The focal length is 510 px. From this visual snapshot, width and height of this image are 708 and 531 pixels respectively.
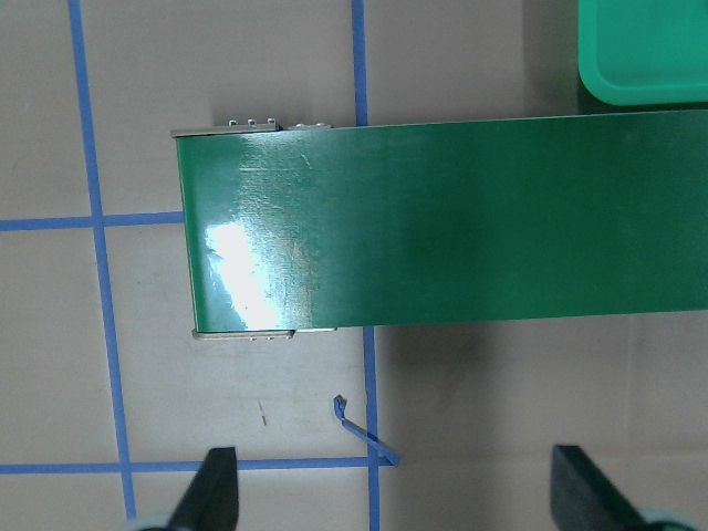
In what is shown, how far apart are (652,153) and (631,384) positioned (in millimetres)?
221

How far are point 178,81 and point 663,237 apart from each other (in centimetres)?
41.0

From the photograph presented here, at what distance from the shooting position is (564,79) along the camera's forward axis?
0.434m

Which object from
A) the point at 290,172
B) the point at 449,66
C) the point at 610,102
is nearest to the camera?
the point at 290,172

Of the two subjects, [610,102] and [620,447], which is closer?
[610,102]

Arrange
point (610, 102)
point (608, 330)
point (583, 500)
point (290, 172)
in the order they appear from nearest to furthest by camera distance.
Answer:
point (583, 500) < point (290, 172) < point (610, 102) < point (608, 330)

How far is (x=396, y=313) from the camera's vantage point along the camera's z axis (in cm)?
39.2

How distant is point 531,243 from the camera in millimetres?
383

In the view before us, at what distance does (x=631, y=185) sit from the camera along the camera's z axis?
375 mm

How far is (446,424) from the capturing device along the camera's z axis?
48.2cm

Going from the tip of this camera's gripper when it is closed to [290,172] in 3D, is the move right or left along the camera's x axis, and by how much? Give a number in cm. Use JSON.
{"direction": "left", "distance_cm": 6.3}

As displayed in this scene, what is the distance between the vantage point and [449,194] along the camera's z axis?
0.379 metres

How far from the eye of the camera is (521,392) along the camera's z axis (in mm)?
476

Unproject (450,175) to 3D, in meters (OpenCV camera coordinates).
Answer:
(0.068, -0.066, 0.378)

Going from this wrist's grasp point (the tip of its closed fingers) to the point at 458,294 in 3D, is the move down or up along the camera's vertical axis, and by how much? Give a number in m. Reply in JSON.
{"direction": "up", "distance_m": 0.036}

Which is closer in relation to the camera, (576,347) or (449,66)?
(449,66)

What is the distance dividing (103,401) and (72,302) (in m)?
0.098

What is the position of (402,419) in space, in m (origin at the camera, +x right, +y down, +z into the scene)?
(0.041, 0.146, 0.482)

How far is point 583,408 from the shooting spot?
1.566 feet

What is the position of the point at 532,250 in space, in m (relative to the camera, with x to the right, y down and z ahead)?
(0.130, -0.011, 0.383)

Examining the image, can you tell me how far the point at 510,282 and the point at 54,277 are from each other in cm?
40.1

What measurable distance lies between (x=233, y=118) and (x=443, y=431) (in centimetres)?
34.3

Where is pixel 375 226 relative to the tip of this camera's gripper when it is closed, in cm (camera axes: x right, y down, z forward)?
(0.1, -8.8, 22.3)

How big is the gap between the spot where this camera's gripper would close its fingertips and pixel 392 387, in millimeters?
323

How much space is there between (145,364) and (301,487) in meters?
0.189

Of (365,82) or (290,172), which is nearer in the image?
(290,172)

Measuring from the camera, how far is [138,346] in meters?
0.476
